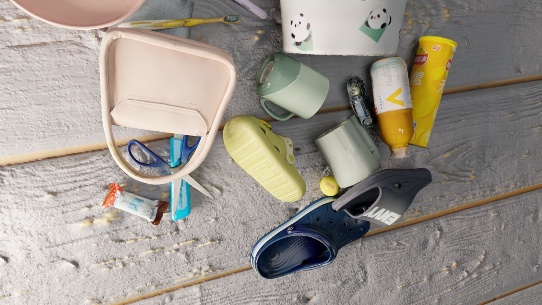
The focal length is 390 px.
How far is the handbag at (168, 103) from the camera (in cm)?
59.2
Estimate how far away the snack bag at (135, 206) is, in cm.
64.8
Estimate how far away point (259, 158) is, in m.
0.652
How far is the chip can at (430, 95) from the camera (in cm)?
77.9
